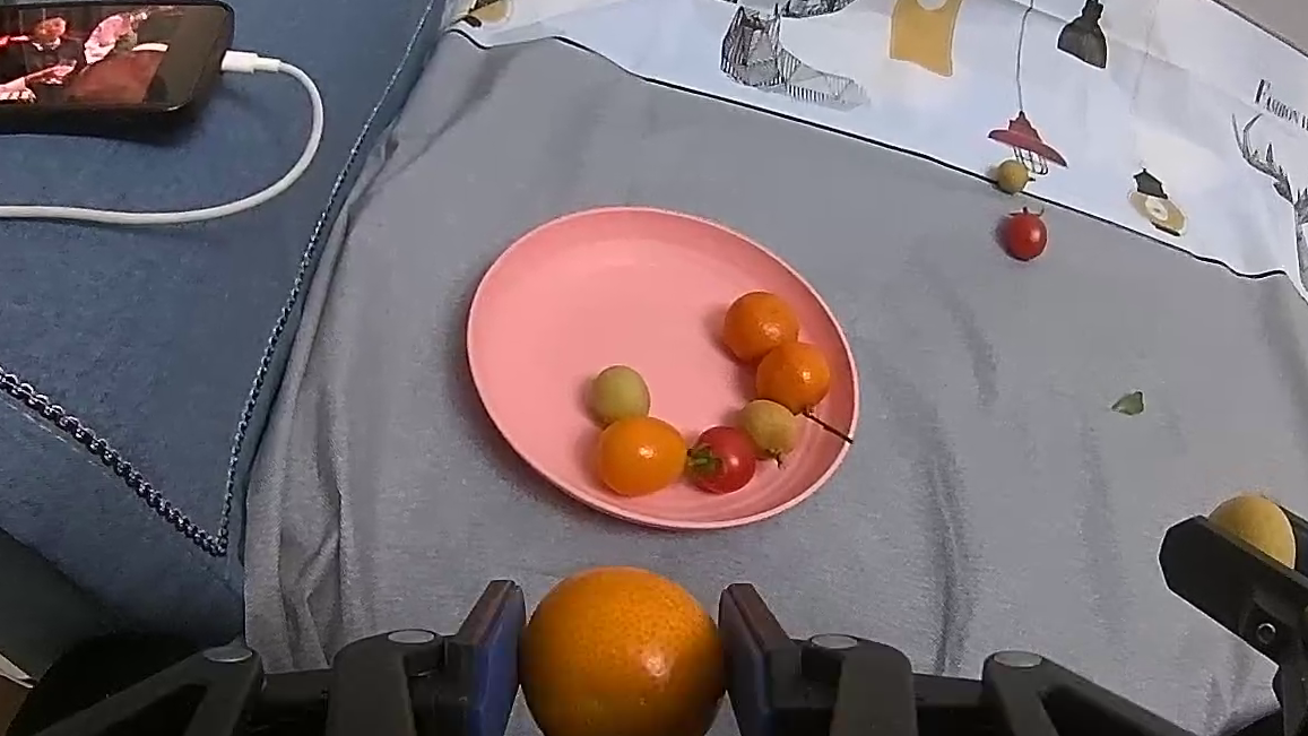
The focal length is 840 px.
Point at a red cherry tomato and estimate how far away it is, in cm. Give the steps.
Position in the image: (720, 461)
Endpoints: (702, 488), (743, 433)
Apparent span = √((743 − 702)² + (488 − 433)²) = 69 px
Physical span ≈ 3.3 cm
Depth = focal length × physical span ÷ apparent span = 840 × 3.3 ÷ 69 = 40.2 cm
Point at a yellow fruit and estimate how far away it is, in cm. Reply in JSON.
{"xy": [1255, 518], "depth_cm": 15.4}
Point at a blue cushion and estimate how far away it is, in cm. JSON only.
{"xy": [80, 384], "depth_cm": 22.4}
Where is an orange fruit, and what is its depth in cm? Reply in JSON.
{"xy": [621, 660], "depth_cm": 11.8}
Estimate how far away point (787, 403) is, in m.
0.42
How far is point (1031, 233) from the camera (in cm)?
55.0
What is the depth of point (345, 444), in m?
0.35
